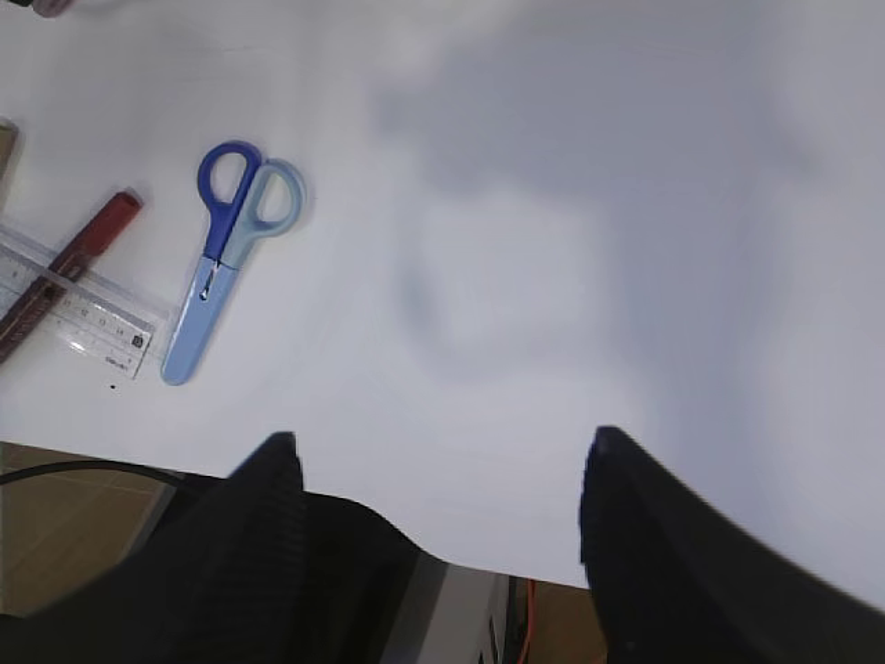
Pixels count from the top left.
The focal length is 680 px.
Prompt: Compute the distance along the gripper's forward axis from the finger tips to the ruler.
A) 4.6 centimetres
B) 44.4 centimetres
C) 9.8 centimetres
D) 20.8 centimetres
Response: D

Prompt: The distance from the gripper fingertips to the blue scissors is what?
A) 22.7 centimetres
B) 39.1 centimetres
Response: A

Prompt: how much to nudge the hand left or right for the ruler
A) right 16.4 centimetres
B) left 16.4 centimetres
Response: B

